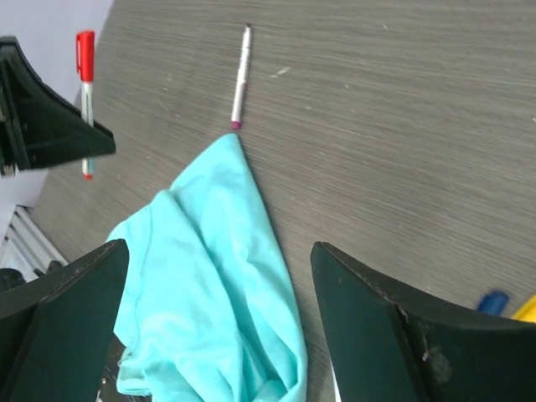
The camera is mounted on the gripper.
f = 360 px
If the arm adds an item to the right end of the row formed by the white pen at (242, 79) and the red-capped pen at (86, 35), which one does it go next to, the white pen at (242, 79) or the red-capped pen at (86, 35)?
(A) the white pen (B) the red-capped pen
(A)
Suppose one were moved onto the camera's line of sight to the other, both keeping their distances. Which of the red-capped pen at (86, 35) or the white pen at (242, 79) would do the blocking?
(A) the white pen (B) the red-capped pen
(B)
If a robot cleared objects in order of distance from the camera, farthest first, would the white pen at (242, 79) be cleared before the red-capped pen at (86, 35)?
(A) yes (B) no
(A)
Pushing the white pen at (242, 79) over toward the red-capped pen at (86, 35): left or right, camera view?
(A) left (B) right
(A)
